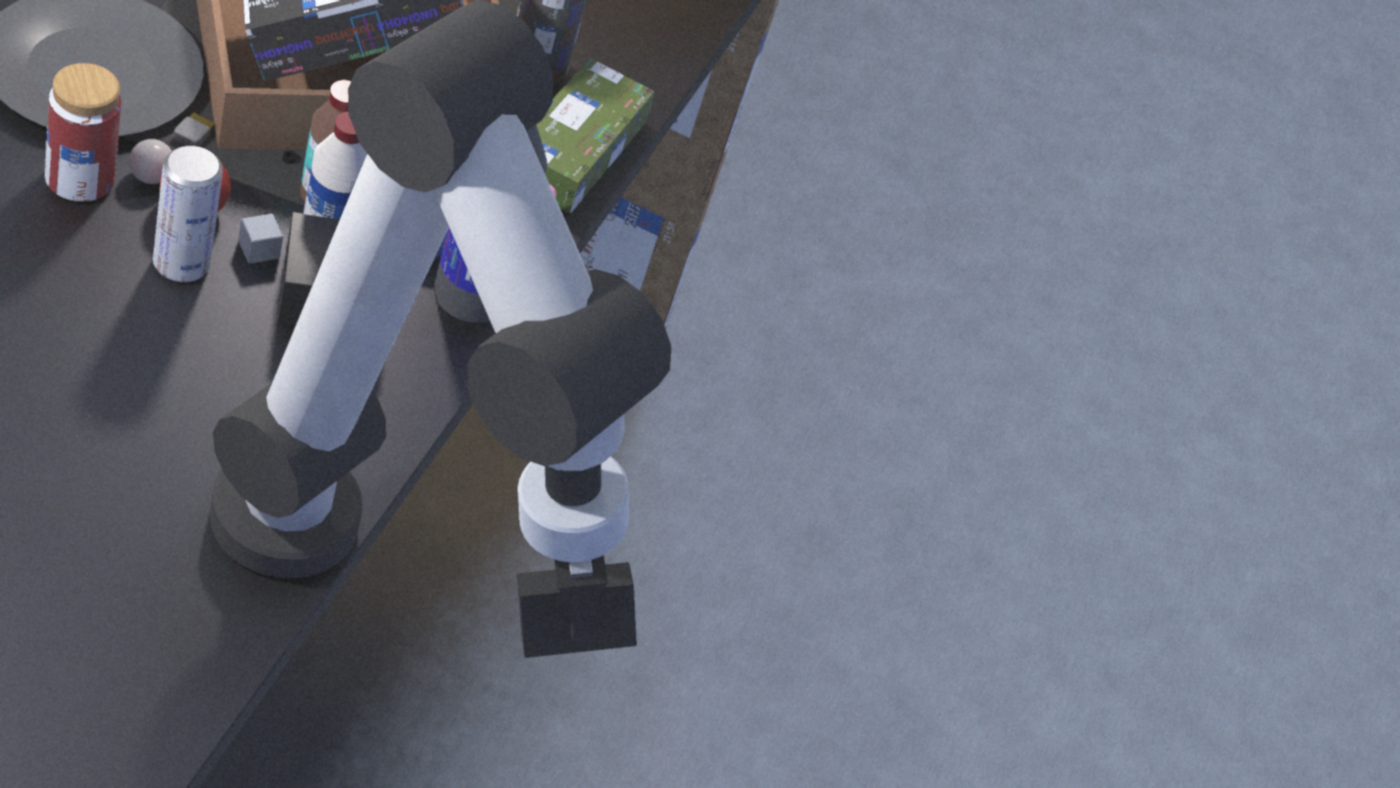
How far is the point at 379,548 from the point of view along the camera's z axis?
3.049 metres

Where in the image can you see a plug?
[193, 130]

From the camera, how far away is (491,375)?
165.9 cm

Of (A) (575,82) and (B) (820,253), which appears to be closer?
(A) (575,82)

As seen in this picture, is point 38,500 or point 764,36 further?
point 764,36

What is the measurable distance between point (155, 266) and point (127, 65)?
0.280 meters

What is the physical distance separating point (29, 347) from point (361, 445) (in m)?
0.365

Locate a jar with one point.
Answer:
[82, 132]

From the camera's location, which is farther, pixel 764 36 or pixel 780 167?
pixel 780 167

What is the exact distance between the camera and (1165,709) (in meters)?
3.188

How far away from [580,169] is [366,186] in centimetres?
70.7

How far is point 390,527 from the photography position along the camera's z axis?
3.074 metres

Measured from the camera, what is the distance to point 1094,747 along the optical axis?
3117 millimetres

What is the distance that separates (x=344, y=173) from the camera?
225.7 cm

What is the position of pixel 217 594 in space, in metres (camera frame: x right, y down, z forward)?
(-0.411, 0.171, 2.052)

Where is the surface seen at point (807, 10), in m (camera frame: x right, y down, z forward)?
(0.178, -0.634, 3.979)

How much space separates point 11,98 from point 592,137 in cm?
57.6

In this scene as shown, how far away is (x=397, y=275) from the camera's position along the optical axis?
1.798 metres

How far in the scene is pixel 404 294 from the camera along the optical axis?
182.6 cm
